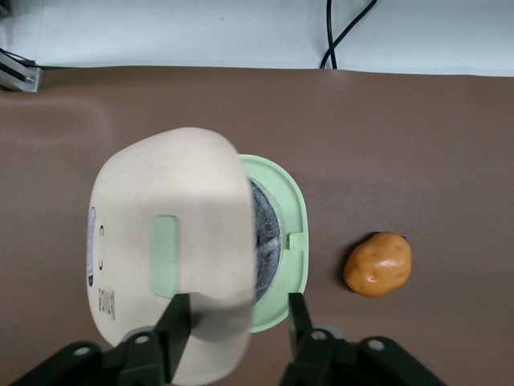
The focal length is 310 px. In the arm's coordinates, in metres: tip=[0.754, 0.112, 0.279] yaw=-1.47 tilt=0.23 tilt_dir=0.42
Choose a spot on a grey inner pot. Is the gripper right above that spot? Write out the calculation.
Grey inner pot: at (268, 235)
Where the gripper would land: (241, 299)
Gap right in the picture ≈ 0.008 m
Gap up in the picture ≈ 0.027 m
Picture right, in the arm's axes = (cos(yaw), sin(yaw)) = (cos(-1.47), sin(-1.47)) = (0.101, -0.995)
Picture up, in the arm's axes = (-sin(yaw), cos(yaw)) = (0.995, 0.101)
Move = gap right × picture right + gap up × picture up = 0.008 × (0.101, -0.995) + 0.027 × (0.995, 0.101) = (0.028, -0.005) m
Goal = tip + move = (0.754, 0.112) + (0.028, -0.005) = (0.782, 0.107) m
Length of the move = √(0.028² + (-0.005)²) = 0.028 m
Lined up (within 0.02 m)? 0.028 ≥ 0.02, so no
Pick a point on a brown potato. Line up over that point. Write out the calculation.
Brown potato: at (377, 268)
Where the gripper would land: (241, 299)
Gap right in the picture ≈ 0.131 m
Gap up in the picture ≈ -0.020 m, after correcting for the viewing angle (in raw pixels, the point is above the landing spot)
Picture right, in the arm's axes = (cos(yaw), sin(yaw)) = (cos(-1.47), sin(-1.47)) = (0.101, -0.995)
Picture up, in the arm's axes = (-sin(yaw), cos(yaw)) = (0.995, 0.101)
Move = gap right × picture right + gap up × picture up = 0.131 × (0.101, -0.995) + (-0.020) × (0.995, 0.101) = (-0.007, -0.132) m
Goal = tip + move = (0.754, 0.112) + (-0.007, -0.132) = (0.747, -0.020) m
Length of the move = √((-0.007)² + (-0.132)²) = 0.132 m
Lined up before moving (within 0.02 m)? 0.132 ≥ 0.02, so no
